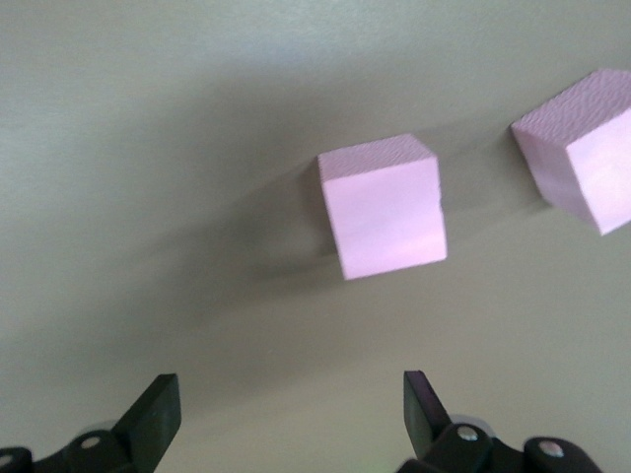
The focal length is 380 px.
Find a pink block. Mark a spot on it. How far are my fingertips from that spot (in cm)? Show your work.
Where the fingertips would meet: pixel (292, 376), depth ≈ 16.4 cm
Pink block: pixel (380, 184), depth ≈ 20.0 cm
Forward = object depth - fingertip depth = 20.0 - 16.4 = 3.6 cm
Right of the fingertips ≈ 4.3 cm
Down from the fingertips ≈ -8.8 cm
Straight-line distance = √(forward² + right² + down²) = √(3.6² + 4.3² + (-8.8)²) = 10.4 cm
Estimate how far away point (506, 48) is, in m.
0.224
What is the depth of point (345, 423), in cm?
36.2
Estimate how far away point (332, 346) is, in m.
0.319
